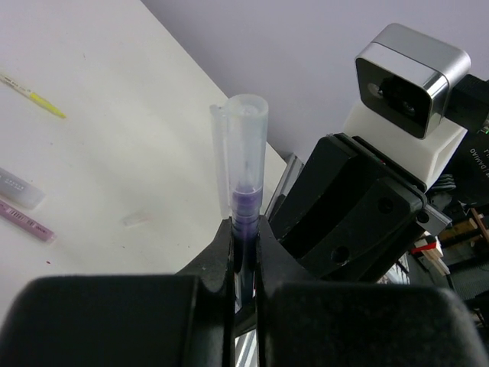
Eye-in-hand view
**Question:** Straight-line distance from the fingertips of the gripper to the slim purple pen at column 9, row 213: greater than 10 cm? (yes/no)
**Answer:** yes

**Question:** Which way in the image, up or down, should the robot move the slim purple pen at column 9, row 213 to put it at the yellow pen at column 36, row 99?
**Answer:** up

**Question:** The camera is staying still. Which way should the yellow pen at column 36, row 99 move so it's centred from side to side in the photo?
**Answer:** right

